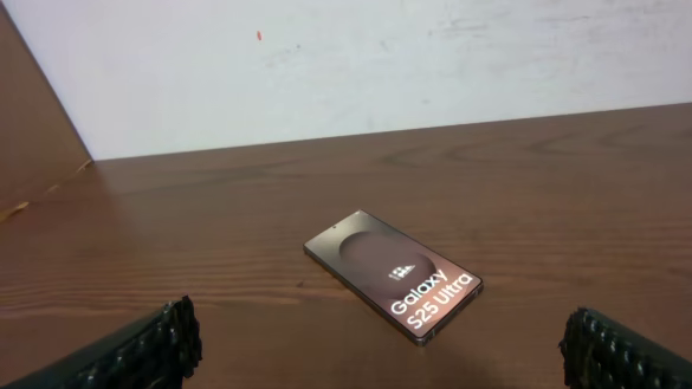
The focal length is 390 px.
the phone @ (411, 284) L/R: right
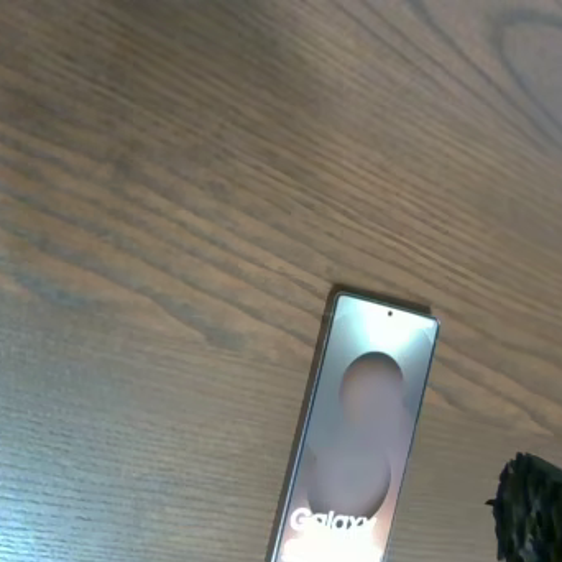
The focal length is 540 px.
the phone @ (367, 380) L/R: right
